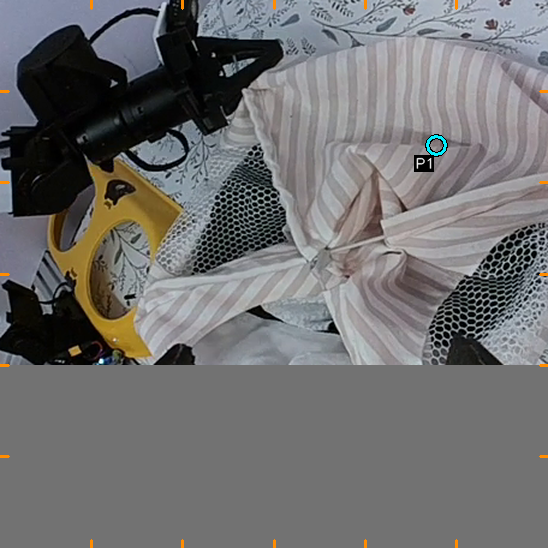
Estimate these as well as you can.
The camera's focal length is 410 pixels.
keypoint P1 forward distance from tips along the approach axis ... 247 mm.
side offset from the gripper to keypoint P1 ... 101 mm right.
